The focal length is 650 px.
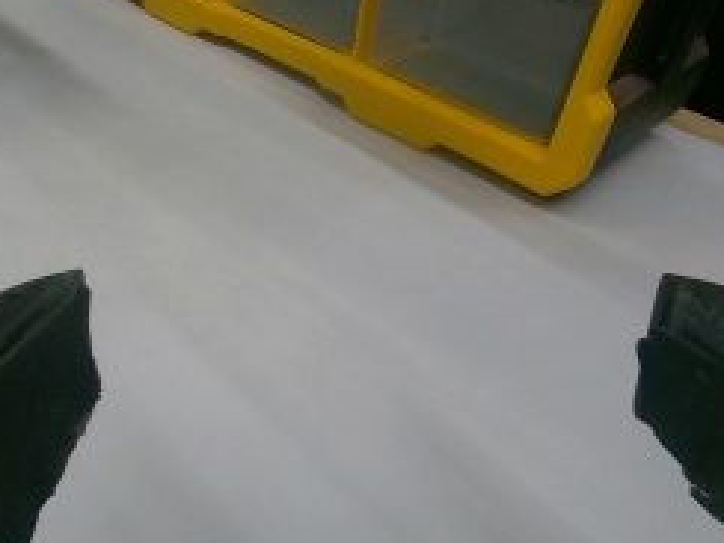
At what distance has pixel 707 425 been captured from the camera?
8.1 cm

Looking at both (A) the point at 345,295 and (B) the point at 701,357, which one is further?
(A) the point at 345,295

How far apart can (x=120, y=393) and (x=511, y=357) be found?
13.0 cm

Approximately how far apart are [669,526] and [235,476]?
4.71 inches

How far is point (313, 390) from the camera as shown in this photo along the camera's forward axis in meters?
0.201

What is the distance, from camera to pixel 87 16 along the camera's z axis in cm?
42.0

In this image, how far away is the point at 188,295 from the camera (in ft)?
0.739

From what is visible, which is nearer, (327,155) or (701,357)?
(701,357)

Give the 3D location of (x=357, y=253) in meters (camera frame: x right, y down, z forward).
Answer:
(-0.003, -0.007, 0.261)

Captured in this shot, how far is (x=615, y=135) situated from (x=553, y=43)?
0.057m

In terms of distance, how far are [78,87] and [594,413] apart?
0.298 meters

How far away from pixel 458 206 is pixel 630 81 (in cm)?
9.4

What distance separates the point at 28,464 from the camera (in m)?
0.070

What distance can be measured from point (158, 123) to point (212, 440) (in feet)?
0.645

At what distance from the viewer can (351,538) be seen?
0.165 metres

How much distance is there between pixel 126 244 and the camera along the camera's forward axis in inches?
9.48

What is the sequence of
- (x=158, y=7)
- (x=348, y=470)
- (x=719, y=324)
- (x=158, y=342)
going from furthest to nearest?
(x=158, y=7) > (x=158, y=342) > (x=348, y=470) > (x=719, y=324)

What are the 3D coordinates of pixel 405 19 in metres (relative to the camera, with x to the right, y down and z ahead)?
(0.021, -0.126, 0.325)

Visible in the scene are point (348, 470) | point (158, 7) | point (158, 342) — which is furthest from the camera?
point (158, 7)

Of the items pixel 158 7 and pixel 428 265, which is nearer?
pixel 428 265

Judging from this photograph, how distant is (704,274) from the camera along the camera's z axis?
29.0 centimetres

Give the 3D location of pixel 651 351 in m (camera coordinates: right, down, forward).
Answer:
(0.038, 0.011, 0.089)

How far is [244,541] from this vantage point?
15.9 centimetres
